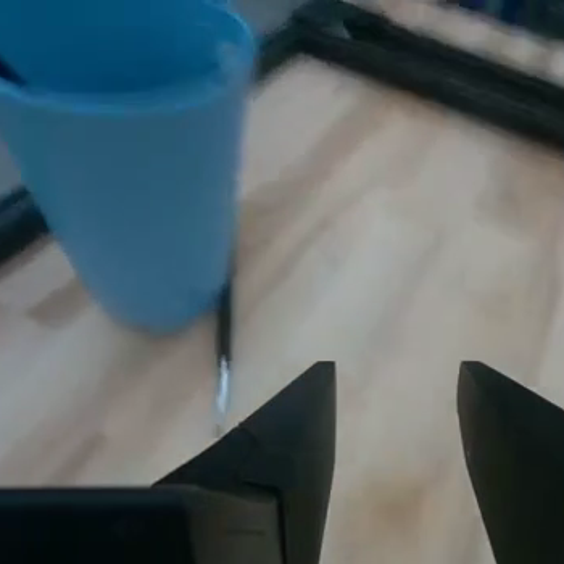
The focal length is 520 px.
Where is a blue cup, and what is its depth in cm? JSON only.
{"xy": [121, 121], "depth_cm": 13.7}
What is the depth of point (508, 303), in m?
0.277
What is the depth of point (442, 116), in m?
0.391
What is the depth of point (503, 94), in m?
0.400
